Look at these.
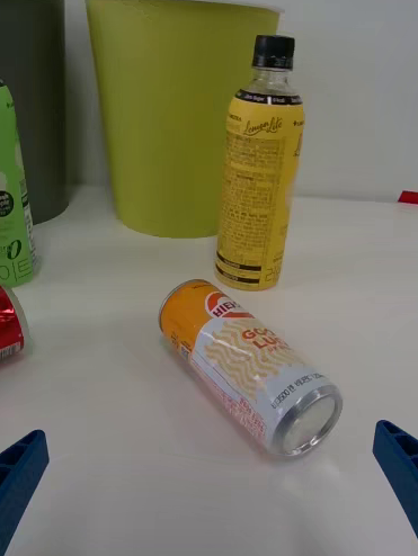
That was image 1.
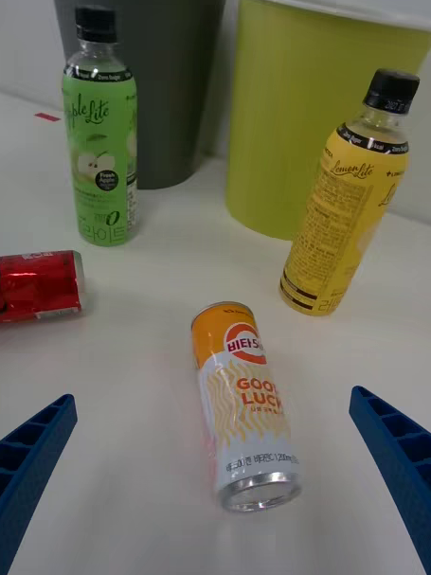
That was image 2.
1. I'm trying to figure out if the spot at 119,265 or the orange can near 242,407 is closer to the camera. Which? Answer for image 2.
the orange can near 242,407
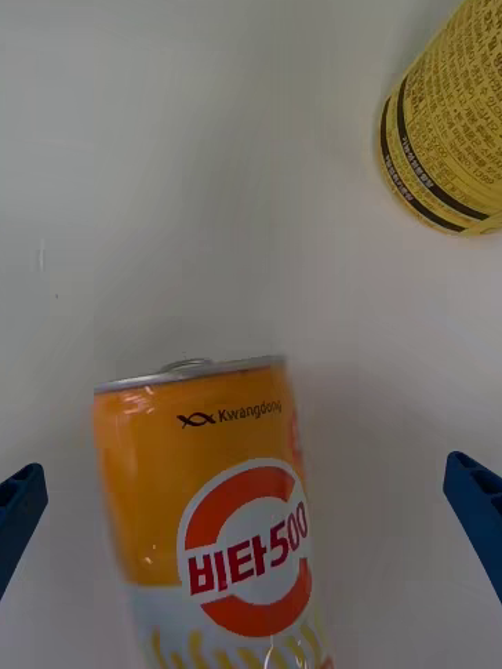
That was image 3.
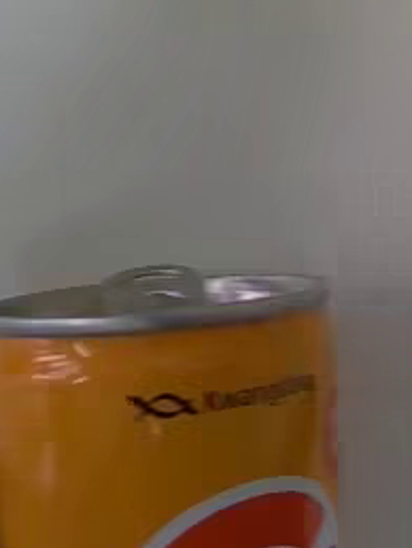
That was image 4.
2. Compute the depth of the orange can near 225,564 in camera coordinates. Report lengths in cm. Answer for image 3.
11.5cm
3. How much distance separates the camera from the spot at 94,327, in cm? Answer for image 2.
31.6cm
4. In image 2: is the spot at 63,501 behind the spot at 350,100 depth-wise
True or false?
false
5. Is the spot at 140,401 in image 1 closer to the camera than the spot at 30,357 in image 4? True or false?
false
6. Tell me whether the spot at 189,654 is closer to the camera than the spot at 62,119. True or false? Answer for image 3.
true
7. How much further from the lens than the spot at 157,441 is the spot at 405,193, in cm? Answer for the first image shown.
42.2cm
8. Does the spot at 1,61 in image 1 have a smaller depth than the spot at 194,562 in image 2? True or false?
false
